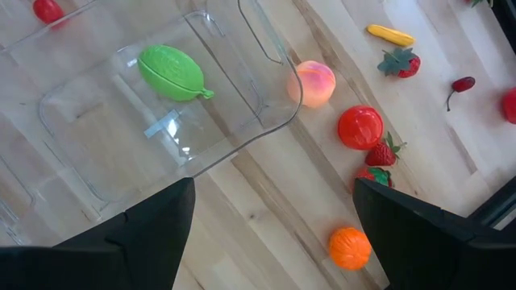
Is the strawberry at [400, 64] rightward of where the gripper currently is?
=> yes
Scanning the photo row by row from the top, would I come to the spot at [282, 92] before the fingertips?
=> yes
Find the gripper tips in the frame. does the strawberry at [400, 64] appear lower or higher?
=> higher
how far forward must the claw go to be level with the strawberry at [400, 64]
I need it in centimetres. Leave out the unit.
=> 24
